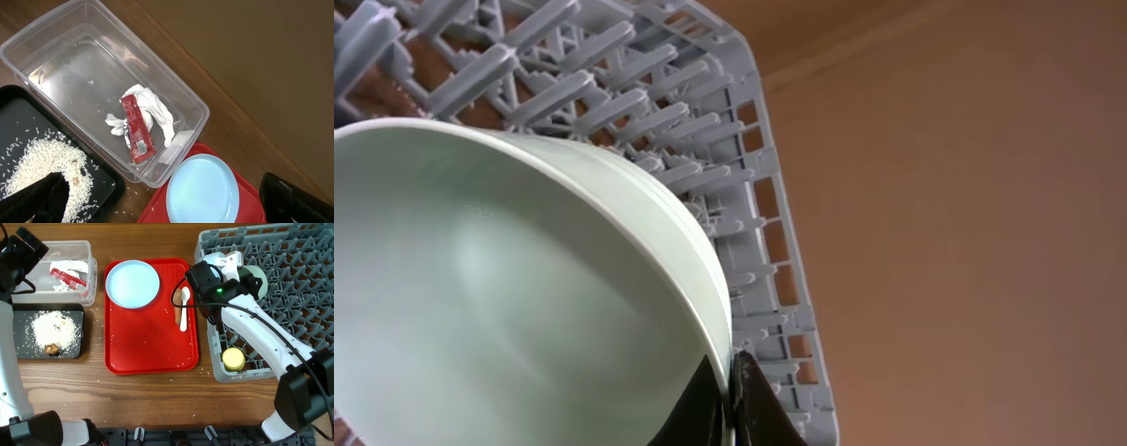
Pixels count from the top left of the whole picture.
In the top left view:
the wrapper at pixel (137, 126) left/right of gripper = Left.
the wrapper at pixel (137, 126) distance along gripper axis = 27.3 cm.
